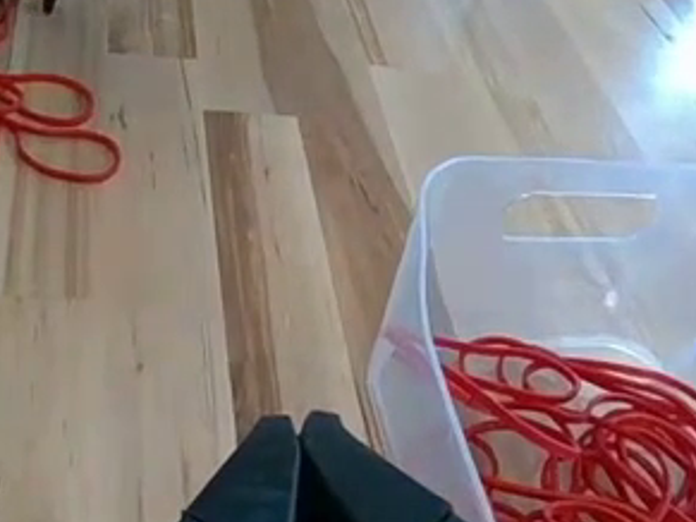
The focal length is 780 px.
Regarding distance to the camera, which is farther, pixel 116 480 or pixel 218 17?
pixel 218 17

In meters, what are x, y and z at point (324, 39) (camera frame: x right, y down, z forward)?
(-0.014, -0.115, 0.419)

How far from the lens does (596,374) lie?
0.286 metres

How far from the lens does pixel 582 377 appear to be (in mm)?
288

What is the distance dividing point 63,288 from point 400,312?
0.389 feet

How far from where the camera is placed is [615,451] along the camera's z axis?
0.264 meters

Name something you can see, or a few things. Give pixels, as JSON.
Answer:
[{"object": "clear tub", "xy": [575, 243]}]

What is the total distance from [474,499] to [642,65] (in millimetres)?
363

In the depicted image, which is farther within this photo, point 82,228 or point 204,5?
point 204,5

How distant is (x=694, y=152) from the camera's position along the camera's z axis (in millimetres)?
431

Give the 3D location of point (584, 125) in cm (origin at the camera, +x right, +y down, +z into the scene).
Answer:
(11.7, -6.8, 42.3)

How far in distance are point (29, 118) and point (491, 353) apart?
0.210m

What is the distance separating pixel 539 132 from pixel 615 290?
0.102 metres

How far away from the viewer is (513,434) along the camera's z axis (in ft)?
0.881

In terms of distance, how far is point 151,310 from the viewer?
0.886 ft

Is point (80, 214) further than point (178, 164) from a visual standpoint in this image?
No

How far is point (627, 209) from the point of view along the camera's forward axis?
15.13 inches

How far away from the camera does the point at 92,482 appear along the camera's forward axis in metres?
0.220
